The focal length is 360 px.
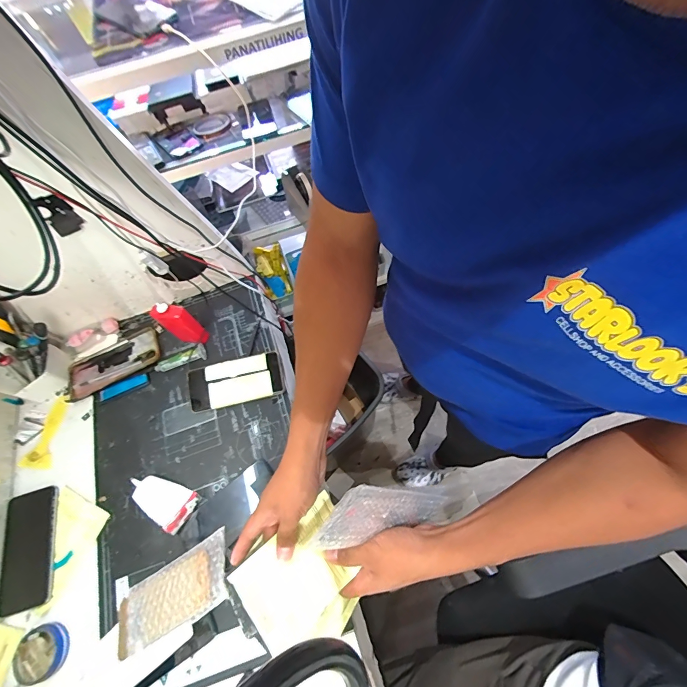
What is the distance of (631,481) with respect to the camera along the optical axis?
1.009 feet

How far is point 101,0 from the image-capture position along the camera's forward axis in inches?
24.47

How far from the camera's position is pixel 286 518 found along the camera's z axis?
1.366 feet

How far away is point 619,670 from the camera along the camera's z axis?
50.1 cm

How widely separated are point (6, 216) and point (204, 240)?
0.24m

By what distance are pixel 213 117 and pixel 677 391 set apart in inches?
37.07

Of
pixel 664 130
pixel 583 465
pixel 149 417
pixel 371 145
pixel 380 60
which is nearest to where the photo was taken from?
pixel 664 130

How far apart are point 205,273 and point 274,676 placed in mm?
624

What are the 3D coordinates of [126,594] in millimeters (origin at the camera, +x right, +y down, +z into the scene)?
(-302, 348, 501)

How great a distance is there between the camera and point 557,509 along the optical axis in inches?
13.32

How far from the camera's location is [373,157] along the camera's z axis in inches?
8.85

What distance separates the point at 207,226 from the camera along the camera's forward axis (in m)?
0.58

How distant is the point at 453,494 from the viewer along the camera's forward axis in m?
1.21

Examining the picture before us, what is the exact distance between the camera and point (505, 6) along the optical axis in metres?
0.14

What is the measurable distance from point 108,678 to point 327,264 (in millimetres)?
575

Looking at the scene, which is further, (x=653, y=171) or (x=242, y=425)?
(x=242, y=425)

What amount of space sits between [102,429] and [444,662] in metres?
0.70

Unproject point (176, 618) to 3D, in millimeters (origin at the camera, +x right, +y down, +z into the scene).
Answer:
(-208, 342, 449)

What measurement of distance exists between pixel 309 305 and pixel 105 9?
677 mm

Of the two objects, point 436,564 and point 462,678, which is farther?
point 462,678

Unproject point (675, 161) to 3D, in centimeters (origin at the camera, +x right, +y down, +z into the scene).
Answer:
(11.6, -6.4, 12.6)

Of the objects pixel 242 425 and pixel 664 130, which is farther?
pixel 242 425

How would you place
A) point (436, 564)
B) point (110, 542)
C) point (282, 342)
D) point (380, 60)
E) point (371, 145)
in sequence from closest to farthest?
point (380, 60) < point (371, 145) < point (436, 564) < point (110, 542) < point (282, 342)
